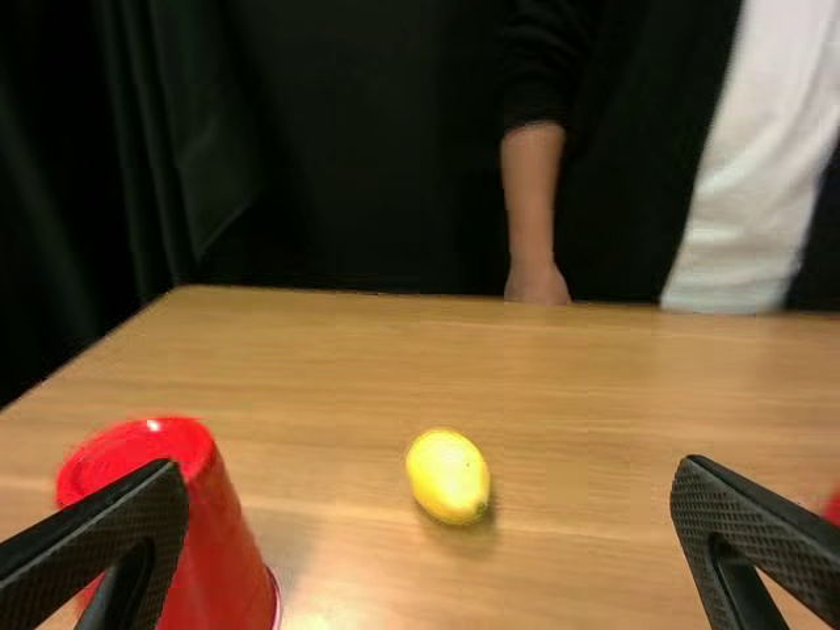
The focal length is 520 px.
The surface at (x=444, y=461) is 0.04 metres above the table.
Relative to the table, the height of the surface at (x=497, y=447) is 0.00 metres.
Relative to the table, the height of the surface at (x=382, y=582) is 0.00 metres.
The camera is 0.26 metres above the table.
